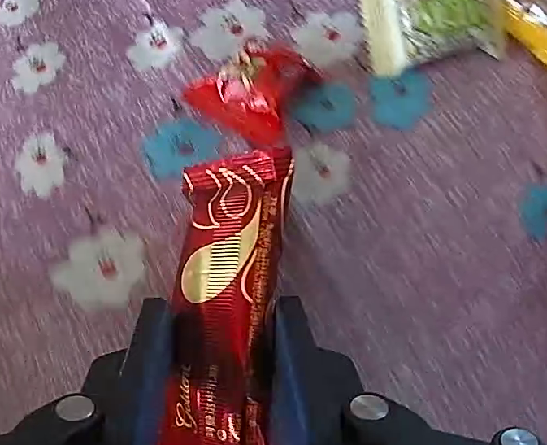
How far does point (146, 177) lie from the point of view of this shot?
15 centimeters.

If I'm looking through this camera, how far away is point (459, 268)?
14 centimeters.

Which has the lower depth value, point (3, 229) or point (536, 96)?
Point (3, 229).

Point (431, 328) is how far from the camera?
14 centimeters.

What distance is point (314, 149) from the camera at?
15 centimeters.

